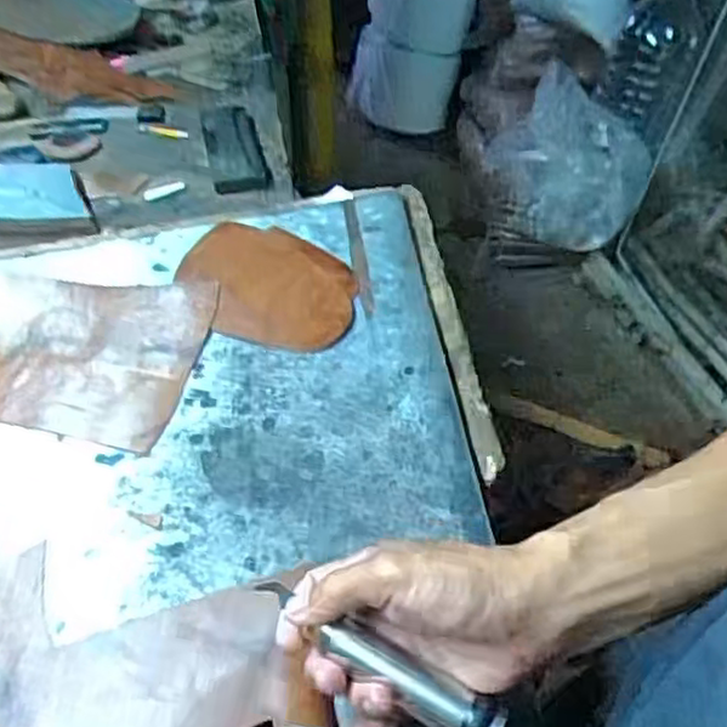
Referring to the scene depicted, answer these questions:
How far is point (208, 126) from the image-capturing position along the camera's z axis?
880 mm

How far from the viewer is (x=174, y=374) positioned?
0.62m

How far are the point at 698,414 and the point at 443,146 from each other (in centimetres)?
99.9

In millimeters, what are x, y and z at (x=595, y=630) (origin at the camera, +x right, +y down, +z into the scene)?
(107, 123, 374)

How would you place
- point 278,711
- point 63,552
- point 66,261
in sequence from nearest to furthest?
point 278,711
point 63,552
point 66,261

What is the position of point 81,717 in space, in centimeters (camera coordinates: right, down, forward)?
(-15.3, 19.2, 44.3)

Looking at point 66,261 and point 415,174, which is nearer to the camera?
point 66,261

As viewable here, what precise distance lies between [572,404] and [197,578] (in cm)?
136.4

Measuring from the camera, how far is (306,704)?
0.43 m

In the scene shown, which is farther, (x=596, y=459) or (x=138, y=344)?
(x=596, y=459)

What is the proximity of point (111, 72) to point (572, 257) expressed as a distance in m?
1.20

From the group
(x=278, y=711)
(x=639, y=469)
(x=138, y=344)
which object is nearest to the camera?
(x=278, y=711)

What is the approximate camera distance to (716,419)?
1.70 m

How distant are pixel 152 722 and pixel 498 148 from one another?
1.67 m

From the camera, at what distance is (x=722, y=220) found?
1.84 m

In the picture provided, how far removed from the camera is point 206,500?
54.0cm

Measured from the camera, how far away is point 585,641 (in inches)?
14.78

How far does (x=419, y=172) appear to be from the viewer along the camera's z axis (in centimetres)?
225.9

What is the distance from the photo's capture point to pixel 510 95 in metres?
2.08

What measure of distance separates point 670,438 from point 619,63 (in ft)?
2.71

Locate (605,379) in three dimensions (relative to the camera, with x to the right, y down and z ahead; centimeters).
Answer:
(53.4, 3.5, 180.3)

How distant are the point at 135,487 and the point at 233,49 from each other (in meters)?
0.69
